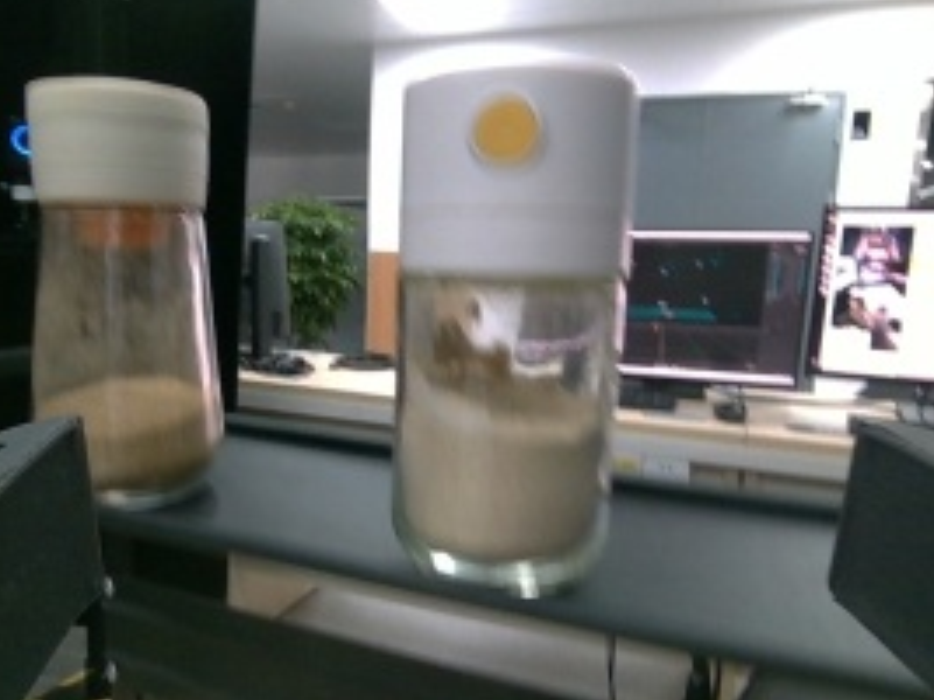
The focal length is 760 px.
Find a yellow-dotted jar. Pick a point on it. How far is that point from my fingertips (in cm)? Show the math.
Where the fingertips would meet: at (455, 439), depth ≈ 11.2 cm
Yellow-dotted jar: at (508, 327), depth ≈ 19.0 cm
Ahead = object depth - fingertip depth = 19.0 - 11.2 = 7.8 cm
Right of the fingertips ≈ 2.0 cm
Down from the fingertips ≈ -2.3 cm
Distance = sqrt(ahead^2 + right^2 + down^2) = sqrt(7.8^2 + 2.0^2 + (-2.3)^2) = 8.4 cm
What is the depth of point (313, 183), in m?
4.164
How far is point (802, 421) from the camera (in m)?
1.508
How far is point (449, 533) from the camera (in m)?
0.201
